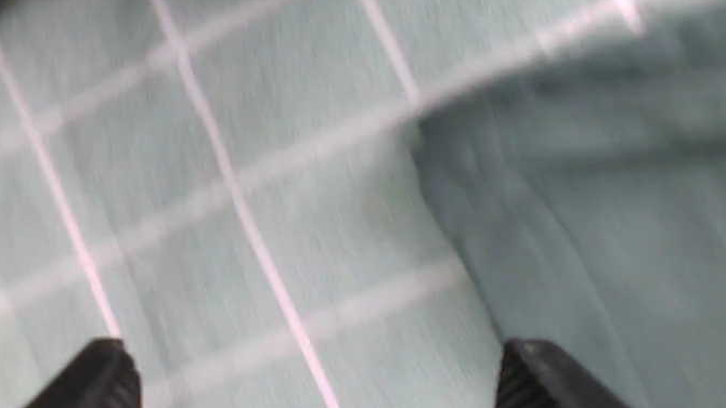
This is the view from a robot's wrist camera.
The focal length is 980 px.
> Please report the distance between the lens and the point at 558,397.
10.0 cm.
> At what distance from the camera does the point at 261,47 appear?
22.9 cm.
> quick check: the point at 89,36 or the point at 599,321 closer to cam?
The point at 599,321.
